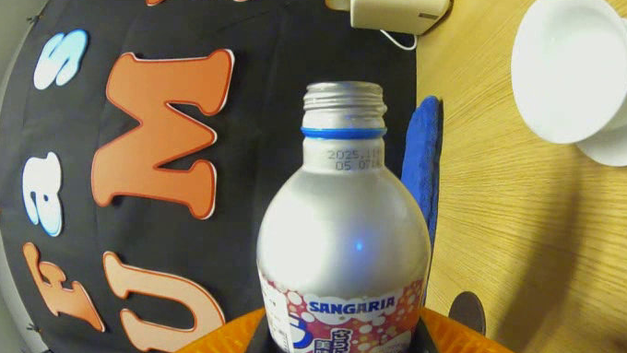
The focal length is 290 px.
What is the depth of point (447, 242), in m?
0.343
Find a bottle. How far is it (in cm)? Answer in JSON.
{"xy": [341, 234], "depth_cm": 8.7}
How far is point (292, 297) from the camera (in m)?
0.090
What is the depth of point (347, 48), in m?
0.538
